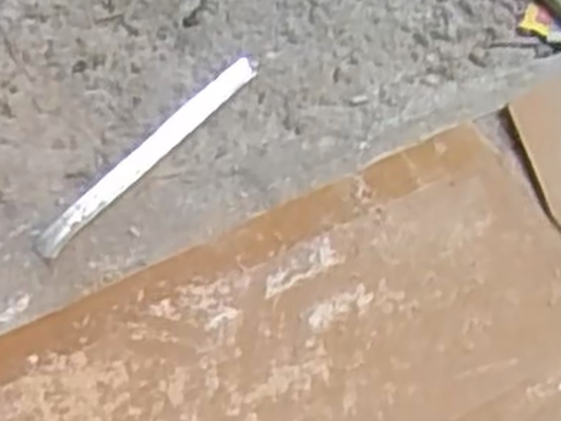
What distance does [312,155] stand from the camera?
0.576 metres

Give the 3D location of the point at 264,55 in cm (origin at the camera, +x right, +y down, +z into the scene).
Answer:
(-1.0, -9.8, 61.7)

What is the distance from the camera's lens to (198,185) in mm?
562

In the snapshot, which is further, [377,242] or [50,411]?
[377,242]

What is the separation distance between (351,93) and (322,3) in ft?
0.252

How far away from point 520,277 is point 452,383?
0.074m

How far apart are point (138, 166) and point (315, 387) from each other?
0.564 feet

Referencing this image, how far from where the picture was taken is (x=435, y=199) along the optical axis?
0.544 m

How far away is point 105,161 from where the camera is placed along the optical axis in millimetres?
566

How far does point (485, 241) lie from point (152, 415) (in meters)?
0.204

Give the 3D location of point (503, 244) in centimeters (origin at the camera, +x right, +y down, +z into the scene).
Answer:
(12.2, 1.9, 52.8)

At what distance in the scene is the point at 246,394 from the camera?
47.8cm

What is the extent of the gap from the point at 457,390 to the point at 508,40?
0.267 metres

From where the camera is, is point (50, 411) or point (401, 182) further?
point (401, 182)

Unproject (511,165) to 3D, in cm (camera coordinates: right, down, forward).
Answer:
(13.4, -2.6, 55.9)

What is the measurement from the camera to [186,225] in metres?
0.541

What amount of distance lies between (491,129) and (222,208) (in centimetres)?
16.6

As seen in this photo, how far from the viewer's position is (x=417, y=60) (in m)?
0.624

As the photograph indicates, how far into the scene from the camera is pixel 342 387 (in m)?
0.482

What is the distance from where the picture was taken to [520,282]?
1.690 ft
